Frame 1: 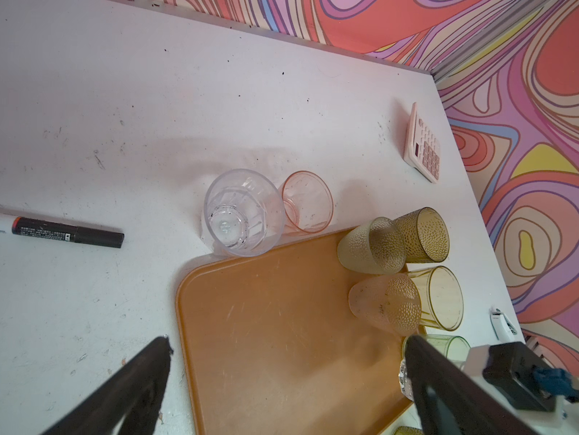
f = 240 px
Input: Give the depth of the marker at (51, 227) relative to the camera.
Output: 22.2 cm
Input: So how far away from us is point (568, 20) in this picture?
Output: 51.1 cm
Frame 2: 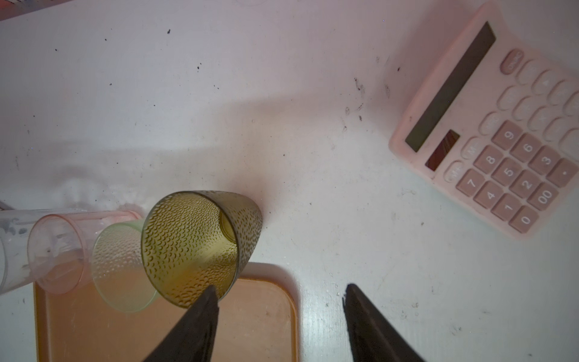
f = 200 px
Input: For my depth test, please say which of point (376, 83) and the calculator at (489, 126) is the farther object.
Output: point (376, 83)
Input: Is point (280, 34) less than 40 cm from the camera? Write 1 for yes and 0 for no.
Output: 1
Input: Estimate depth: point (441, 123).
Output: 16.6 cm
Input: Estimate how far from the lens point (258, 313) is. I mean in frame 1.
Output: 30.8 cm
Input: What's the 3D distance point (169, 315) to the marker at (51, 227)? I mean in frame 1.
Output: 13.4 cm
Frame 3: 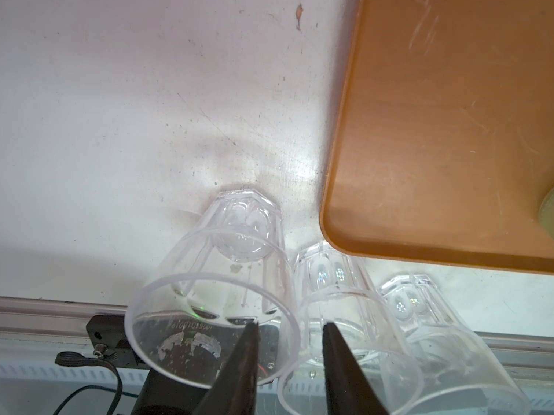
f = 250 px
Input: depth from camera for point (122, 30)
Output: 13.9 cm
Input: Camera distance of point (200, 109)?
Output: 15.7 cm
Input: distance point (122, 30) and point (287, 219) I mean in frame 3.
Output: 14.8 cm
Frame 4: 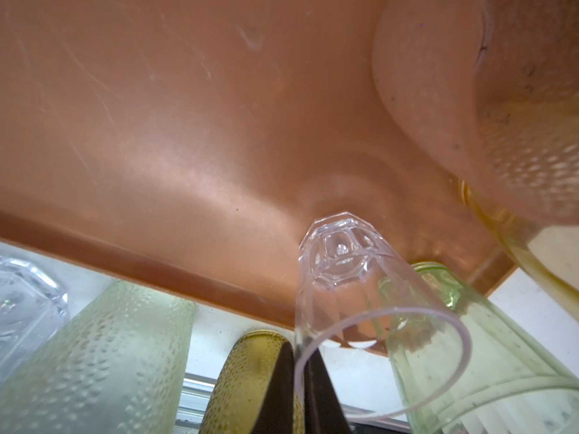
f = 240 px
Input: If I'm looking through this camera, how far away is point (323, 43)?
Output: 10.2 cm
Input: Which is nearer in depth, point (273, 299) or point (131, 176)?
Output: point (131, 176)
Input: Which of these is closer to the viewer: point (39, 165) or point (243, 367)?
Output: point (39, 165)
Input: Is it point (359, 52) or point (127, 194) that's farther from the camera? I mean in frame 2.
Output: point (127, 194)
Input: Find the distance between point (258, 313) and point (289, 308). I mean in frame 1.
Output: 4.6 cm
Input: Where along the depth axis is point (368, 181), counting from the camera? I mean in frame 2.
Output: 20.3 cm
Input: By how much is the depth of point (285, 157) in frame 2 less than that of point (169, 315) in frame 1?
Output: 4.5 cm
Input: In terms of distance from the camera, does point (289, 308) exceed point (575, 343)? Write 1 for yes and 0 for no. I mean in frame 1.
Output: 0
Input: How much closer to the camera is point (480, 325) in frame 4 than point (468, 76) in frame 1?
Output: 56.7 cm
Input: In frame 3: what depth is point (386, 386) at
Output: 16.4 cm
